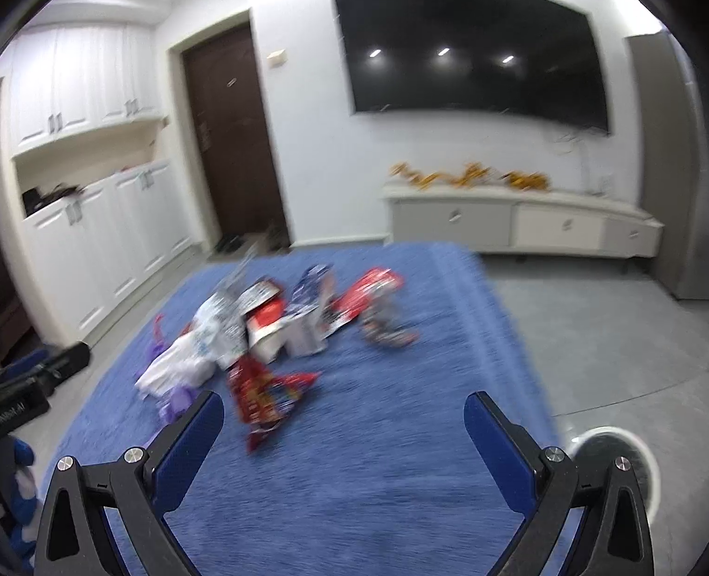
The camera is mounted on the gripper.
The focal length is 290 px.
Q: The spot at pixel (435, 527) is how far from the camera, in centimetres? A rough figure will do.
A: Roughly 13 centimetres from the viewpoint.
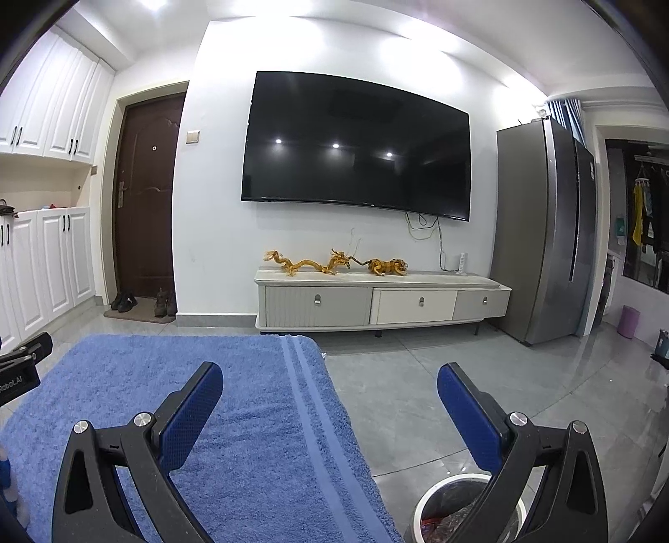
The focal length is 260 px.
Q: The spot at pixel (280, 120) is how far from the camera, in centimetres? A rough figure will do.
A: Roughly 127 centimetres from the viewpoint.
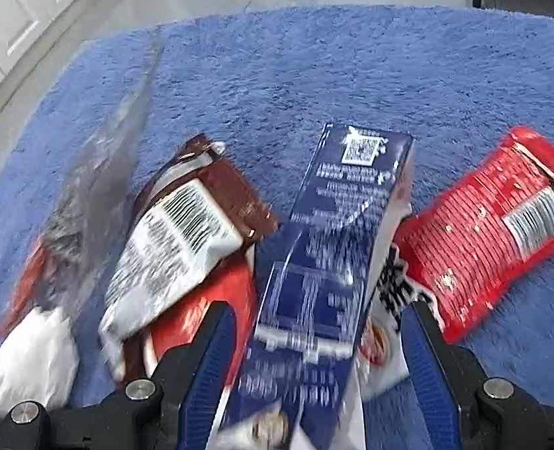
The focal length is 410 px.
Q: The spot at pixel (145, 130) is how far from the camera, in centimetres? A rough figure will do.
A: Roughly 28 centimetres from the viewpoint.
